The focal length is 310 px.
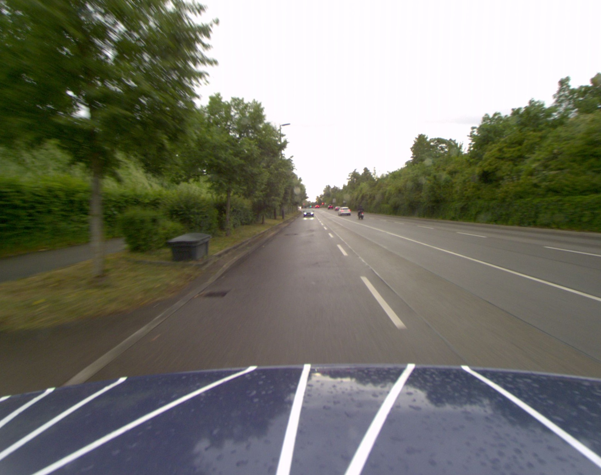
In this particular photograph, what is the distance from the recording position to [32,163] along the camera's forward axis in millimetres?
13256

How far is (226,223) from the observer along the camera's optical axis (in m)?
13.8

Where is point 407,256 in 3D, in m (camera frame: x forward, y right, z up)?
(10.07, 3.51, -0.58)

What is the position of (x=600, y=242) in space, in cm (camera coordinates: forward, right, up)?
(1112, 1108, -17)

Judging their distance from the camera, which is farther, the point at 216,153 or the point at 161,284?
the point at 216,153

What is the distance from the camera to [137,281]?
259 inches

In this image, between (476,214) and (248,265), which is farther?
(476,214)

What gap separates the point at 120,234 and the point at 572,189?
17775mm

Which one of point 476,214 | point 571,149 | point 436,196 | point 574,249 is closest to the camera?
point 574,249

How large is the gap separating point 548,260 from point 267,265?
798 centimetres

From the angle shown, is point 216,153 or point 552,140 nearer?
point 216,153

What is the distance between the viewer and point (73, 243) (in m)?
10.1

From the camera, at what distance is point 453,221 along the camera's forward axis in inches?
943

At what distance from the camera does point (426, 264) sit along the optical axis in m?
8.50

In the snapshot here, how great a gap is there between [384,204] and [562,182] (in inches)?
1364

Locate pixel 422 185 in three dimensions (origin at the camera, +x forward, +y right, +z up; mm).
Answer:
(33436, 13569, 5794)

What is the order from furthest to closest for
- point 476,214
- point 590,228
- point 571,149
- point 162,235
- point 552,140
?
point 476,214, point 552,140, point 571,149, point 590,228, point 162,235

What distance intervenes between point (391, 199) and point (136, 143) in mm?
39246

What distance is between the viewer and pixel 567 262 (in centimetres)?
807

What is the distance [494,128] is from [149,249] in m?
25.8

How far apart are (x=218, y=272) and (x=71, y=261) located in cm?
369

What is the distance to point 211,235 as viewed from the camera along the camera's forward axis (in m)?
12.8

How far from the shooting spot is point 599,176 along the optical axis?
13.0 m
